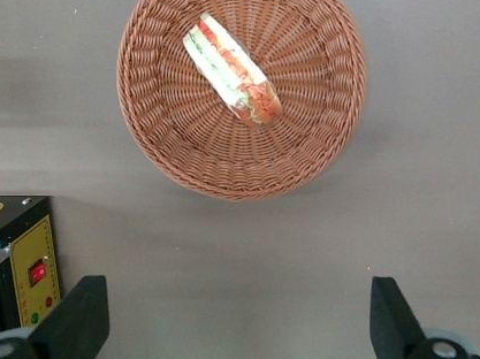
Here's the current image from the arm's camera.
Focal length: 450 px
lateral offset of the sandwich at (229, 70) from the gripper fingers? Report lengths in mm. -> left by 35
What is the remaining forward travel for the fingers to reach the sandwich at (229, 70)? Report lengths in mm. Just the number. -> 327
Need the vertical delta between the gripper's pointing axis and the sandwich at (229, 70) in tool coordinates. Report lengths in mm. -> up by 73
